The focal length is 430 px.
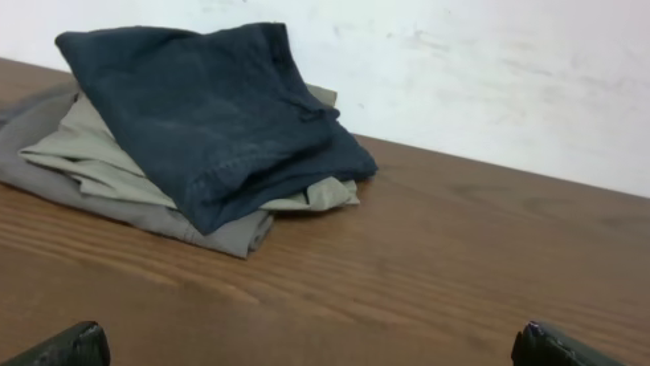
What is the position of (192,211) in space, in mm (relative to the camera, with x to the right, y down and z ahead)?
(-103, 22, 331)

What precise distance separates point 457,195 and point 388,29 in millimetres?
218

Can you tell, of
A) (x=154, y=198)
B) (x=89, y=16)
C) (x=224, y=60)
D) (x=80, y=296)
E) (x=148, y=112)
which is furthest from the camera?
(x=89, y=16)

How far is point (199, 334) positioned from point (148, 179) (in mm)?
145

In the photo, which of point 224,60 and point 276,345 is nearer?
point 276,345

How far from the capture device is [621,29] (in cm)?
51.2

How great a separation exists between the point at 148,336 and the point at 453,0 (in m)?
0.472

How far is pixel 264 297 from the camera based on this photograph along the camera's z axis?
1.050ft

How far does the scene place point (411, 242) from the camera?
41.9 centimetres

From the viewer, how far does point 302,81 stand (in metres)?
0.543

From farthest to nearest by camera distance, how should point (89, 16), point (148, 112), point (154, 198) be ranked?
1. point (89, 16)
2. point (148, 112)
3. point (154, 198)

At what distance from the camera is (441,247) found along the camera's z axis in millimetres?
423

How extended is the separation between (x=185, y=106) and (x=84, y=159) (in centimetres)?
10.6

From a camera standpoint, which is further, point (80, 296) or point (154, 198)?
point (154, 198)

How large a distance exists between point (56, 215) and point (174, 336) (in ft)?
0.531

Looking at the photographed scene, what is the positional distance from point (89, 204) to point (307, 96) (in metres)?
0.270

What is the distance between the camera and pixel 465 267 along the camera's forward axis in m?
0.404

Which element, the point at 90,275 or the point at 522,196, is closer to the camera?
the point at 90,275

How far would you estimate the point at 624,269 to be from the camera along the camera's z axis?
455 mm

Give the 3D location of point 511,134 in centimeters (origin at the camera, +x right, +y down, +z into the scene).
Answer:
(25.2, -6.5, 58.8)

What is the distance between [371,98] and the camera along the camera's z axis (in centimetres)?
57.9

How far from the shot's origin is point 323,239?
395mm

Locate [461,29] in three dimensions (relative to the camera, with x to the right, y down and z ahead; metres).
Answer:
(0.163, -0.184, 0.524)
